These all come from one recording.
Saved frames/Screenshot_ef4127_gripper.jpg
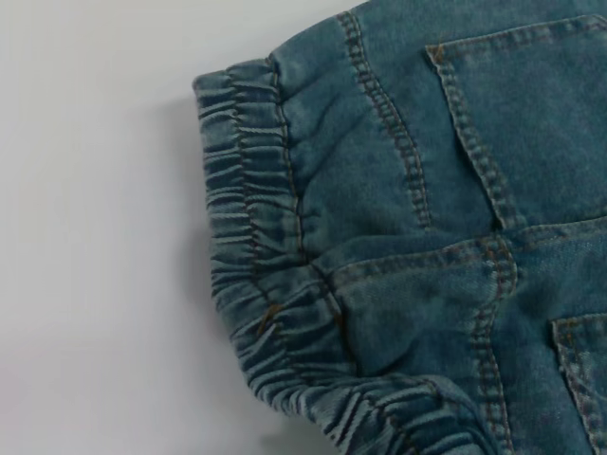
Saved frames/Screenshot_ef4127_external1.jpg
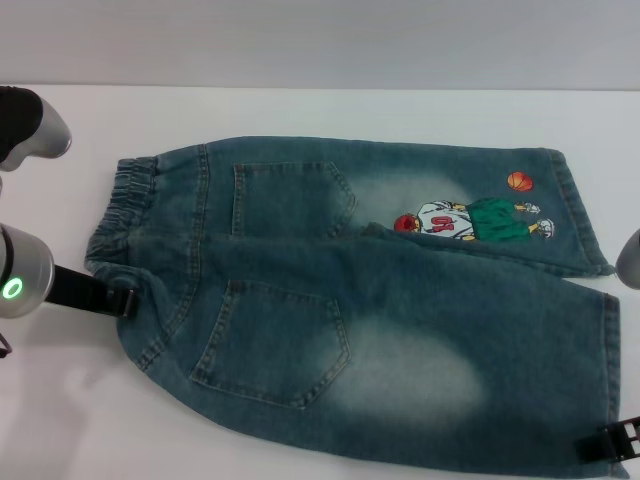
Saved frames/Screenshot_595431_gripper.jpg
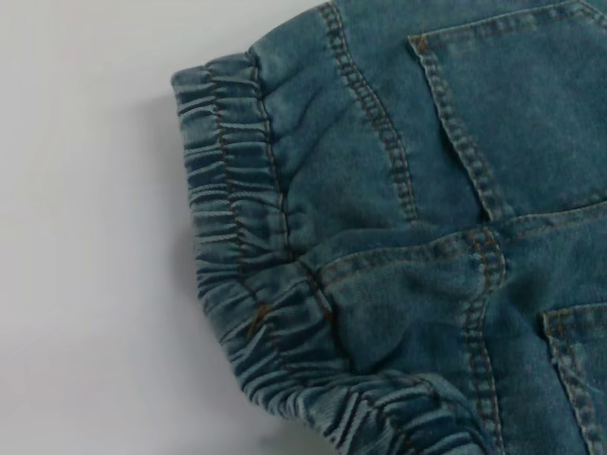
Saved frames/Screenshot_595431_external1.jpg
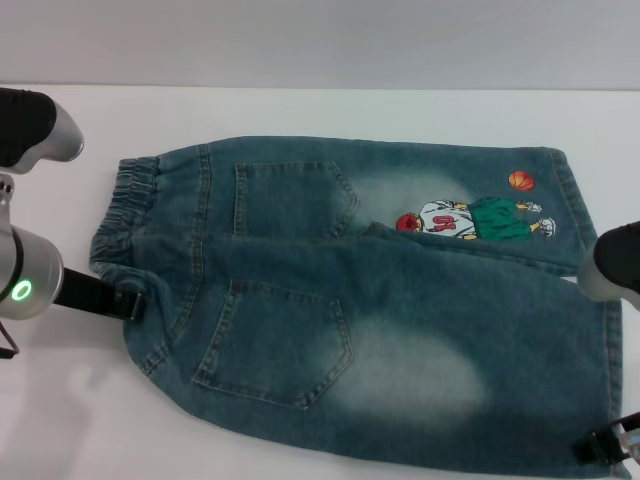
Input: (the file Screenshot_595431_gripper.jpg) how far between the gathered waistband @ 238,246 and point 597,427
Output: approx. 17.2 centimeters
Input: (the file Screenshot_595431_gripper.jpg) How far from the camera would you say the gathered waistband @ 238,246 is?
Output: approx. 26.6 centimeters
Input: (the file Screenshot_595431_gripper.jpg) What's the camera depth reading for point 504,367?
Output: approx. 25.3 centimeters
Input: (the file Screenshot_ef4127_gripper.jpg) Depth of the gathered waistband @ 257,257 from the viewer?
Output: approx. 27.1 centimeters
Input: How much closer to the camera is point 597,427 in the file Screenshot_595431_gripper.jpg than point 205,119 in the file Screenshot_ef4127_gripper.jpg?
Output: 4.0 centimeters
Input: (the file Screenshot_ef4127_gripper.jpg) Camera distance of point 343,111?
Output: approx. 30.0 centimeters
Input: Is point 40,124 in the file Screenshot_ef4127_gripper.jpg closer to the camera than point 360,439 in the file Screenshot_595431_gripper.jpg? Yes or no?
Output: no
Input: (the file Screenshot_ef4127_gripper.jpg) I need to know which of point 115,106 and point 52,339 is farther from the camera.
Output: point 115,106
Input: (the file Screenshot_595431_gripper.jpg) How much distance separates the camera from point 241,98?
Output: approx. 28.5 centimeters
